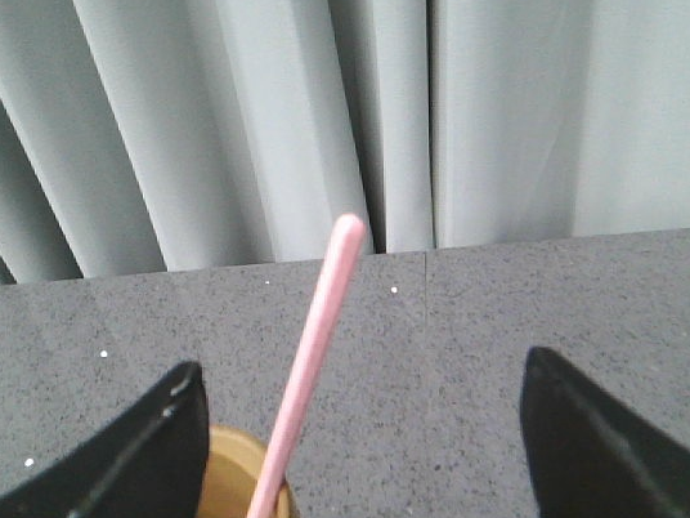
sensor-to-point column 220, row 498 distance (cm) = 24.6
point column 587, row 34 or point column 327, row 308 farther away = point column 587, row 34
point column 461, row 514 to point column 220, row 498 straight line (cm) = 14.2
point column 68, row 380 depth (cm) = 46.9
closest to lens, point column 461, row 514 or point column 321, row 8 = point column 461, row 514
camera-to-point column 523, row 503 distance (cm) = 33.1
3D dist point column 68, row 380 to point column 321, row 8 (cm) = 32.1
